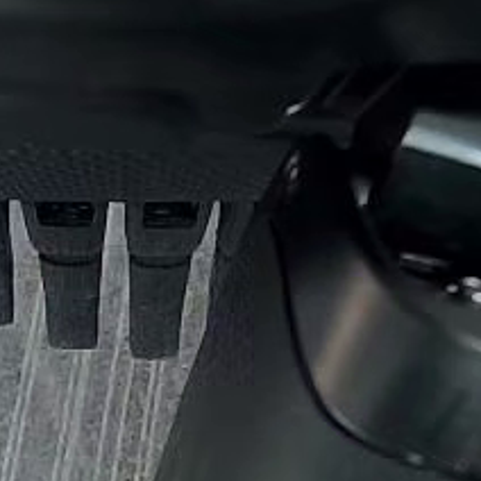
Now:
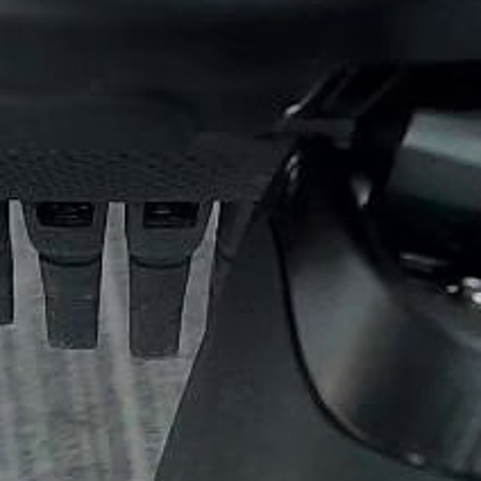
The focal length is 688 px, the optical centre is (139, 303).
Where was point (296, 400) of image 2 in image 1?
on the gripper
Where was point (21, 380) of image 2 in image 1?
[143, 412]
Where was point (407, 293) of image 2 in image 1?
on the gripper
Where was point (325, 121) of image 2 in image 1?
on the gripper
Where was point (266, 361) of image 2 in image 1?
on the gripper
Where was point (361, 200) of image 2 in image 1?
on the gripper
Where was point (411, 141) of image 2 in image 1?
on the gripper
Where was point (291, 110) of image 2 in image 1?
on the gripper
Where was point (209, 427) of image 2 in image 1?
on the gripper
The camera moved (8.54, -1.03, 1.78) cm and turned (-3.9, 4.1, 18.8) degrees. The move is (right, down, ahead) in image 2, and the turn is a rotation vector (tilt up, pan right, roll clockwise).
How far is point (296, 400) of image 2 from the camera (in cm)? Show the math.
Same point in image 1: it moves with the camera, so can't triangulate
Estimated depth ≈ 6.0 cm
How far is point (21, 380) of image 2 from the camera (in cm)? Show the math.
Same point in image 1: (143, 412)
Lens distortion: small
Without the rotation = (143, 412) rotated by (3.9, -4.1, -18.8) degrees = (122, 366)
Shift in x = 122 − 21 = 101 px
Pixels from centre = 122 − 139 = -17 px
Depth = (focal length × move right − pixels from centre × move ahead) / shift = (688 × 8.54 − (-17) × 1.78) / 101 = (5875.52 − (-30.26)) / 101 = 5905.78 / 101 = 58.5 cm
